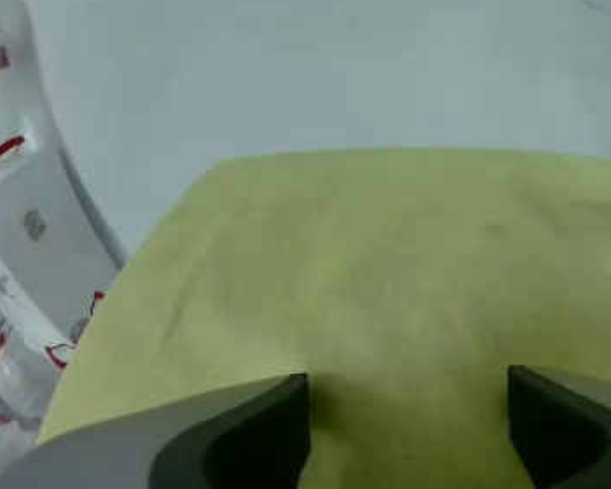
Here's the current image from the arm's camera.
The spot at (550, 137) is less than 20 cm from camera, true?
no
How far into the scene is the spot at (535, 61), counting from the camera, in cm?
32.4 cm
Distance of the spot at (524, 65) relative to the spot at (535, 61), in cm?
2.6 cm
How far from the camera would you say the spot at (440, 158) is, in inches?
11.1 in
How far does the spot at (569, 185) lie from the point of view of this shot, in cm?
19.1 cm
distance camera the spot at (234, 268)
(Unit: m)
0.183 m
